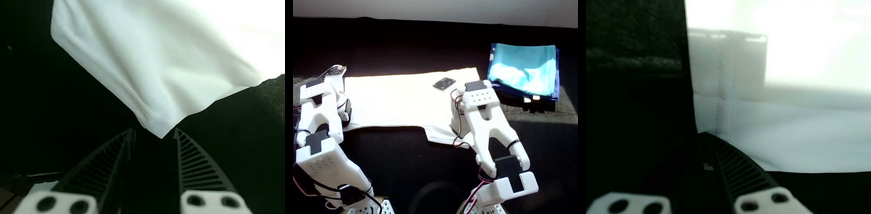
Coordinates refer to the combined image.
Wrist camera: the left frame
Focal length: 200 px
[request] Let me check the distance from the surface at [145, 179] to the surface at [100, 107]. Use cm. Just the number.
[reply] 9.6
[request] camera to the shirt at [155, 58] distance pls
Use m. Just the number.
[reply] 0.135
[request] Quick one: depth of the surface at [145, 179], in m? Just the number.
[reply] 0.210
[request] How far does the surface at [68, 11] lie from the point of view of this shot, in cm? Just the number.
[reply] 12.1
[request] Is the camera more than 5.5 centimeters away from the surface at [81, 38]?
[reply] Yes.
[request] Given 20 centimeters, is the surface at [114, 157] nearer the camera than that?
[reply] Yes.
